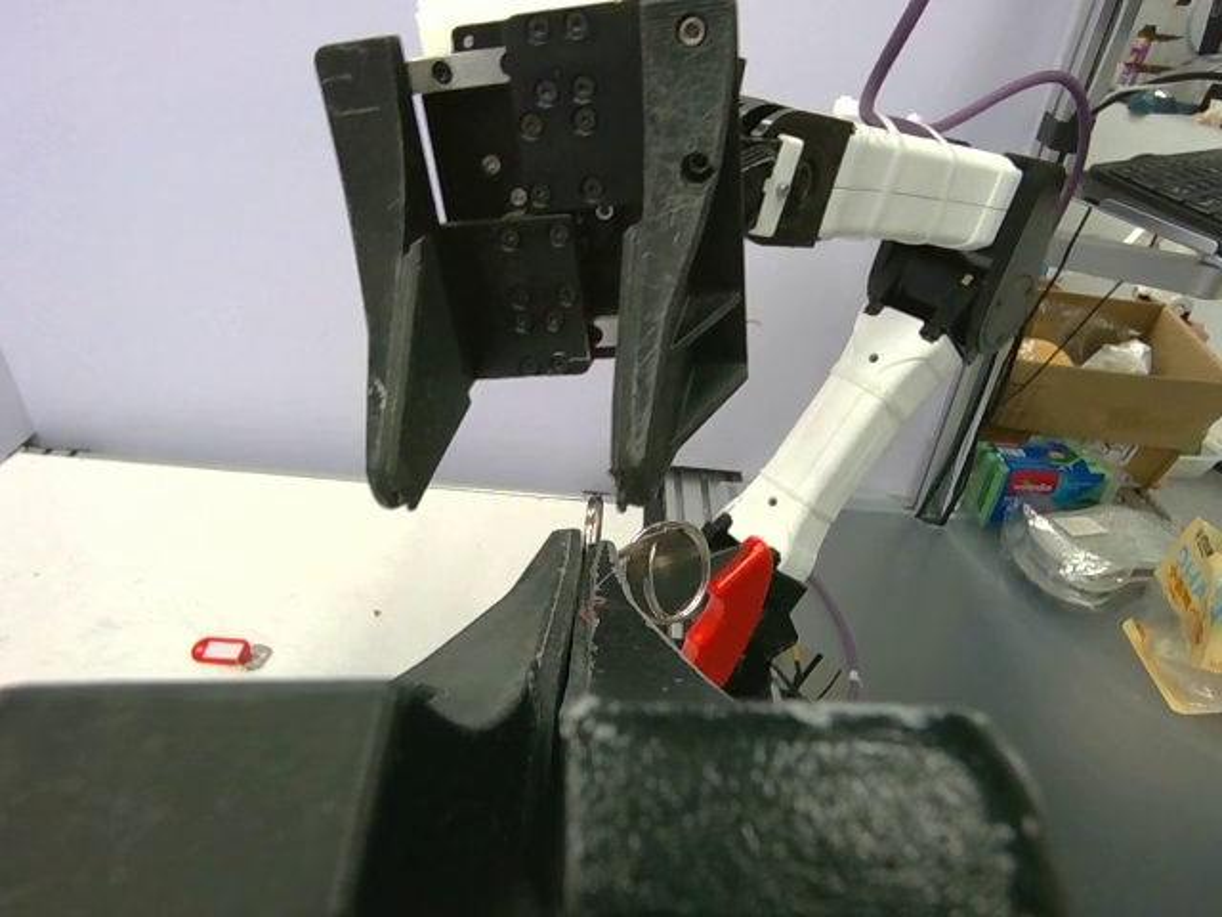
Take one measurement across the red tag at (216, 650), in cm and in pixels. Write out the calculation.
Real span: about 4.9 cm
Endpoints: (193, 649), (251, 653)
Span in pixels = sqrt((251 - 193)^2 + (653 - 649)^2) = 58 px
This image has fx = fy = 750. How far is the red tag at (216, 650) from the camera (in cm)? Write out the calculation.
Depth = focal length * real span / span in pixels = 750 * 4.9 / 58 = 63.4 cm
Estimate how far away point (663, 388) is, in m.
0.176
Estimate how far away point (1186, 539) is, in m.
0.625
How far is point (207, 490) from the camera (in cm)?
78.8
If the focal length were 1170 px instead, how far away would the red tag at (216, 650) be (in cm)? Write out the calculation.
Depth = focal length * real span / span in pixels = 1170 * 4.9 / 58 = 98.8 cm
